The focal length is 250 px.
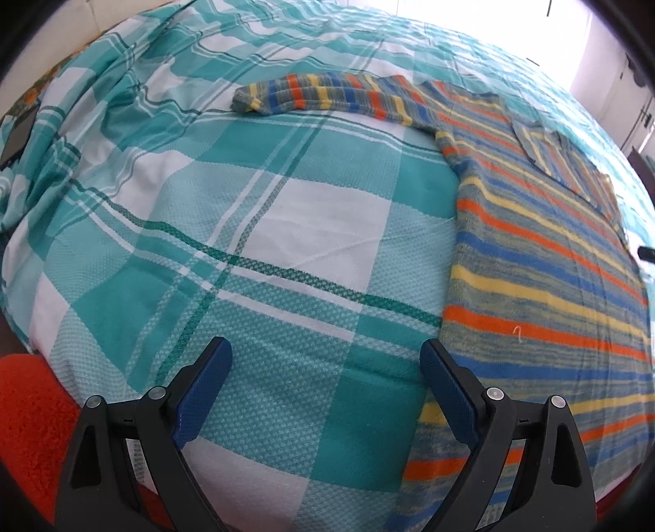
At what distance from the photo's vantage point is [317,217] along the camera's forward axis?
160 mm

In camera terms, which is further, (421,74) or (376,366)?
(421,74)

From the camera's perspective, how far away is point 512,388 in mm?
104

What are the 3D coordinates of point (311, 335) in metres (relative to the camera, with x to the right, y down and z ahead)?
(-0.006, 0.032, 0.121)

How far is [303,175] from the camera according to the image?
18.0 cm

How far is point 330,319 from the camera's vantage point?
126 millimetres

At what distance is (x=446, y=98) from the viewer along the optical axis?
0.891 feet

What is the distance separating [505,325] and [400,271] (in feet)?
0.251

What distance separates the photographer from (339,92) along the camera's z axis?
233 millimetres

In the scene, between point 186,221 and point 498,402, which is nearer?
point 498,402

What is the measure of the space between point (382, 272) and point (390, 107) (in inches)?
8.38

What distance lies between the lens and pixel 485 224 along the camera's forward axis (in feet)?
0.525

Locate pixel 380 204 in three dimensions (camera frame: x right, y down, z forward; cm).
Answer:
(3.8, -4.6, 16.7)

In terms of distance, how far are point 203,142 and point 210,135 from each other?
0.013m

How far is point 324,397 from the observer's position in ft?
0.344

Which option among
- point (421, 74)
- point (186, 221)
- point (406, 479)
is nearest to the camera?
point (406, 479)

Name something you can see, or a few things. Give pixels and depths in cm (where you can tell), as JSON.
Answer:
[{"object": "striped sweater", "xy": [544, 278]}, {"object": "bed", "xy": [253, 229], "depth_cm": 15.5}]

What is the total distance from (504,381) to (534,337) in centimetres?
4.1
